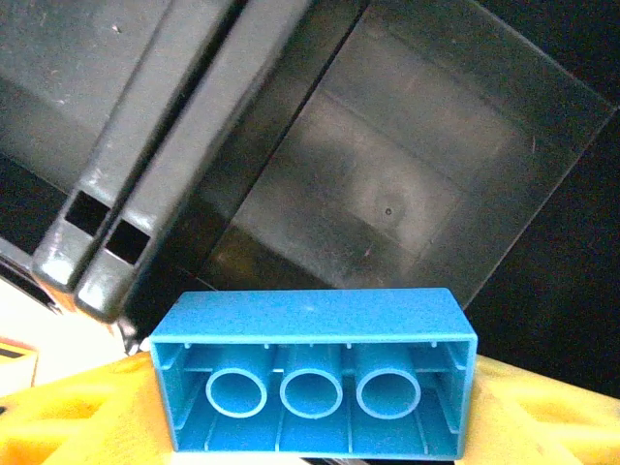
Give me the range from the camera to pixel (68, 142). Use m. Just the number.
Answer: 0.145
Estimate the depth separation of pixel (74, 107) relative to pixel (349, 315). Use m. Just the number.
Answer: 0.063
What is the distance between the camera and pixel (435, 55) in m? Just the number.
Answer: 0.138
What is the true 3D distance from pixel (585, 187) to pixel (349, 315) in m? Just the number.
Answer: 0.121
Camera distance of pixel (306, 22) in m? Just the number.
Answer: 0.076
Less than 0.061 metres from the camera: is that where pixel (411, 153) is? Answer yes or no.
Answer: no
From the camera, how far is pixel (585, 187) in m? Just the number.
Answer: 0.143
